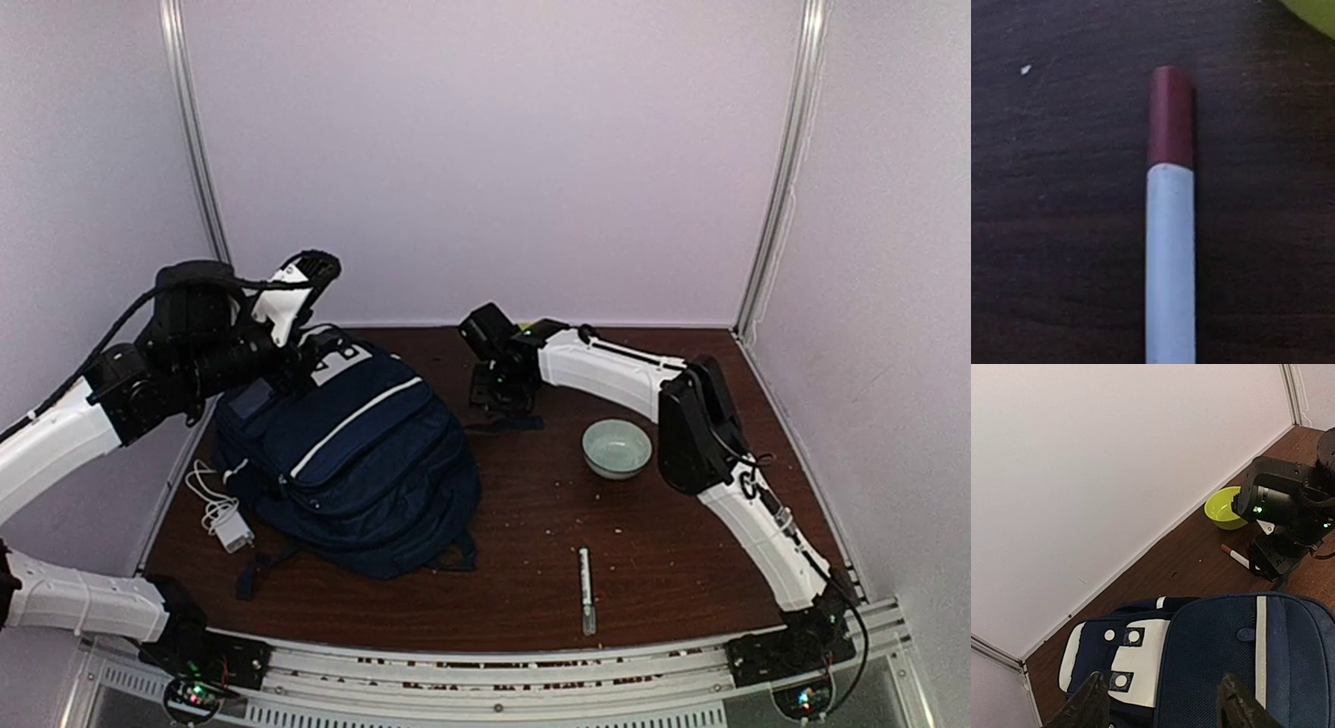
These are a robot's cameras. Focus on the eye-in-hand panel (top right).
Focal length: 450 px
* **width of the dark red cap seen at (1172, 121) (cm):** 1.2
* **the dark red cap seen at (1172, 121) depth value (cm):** 11.9
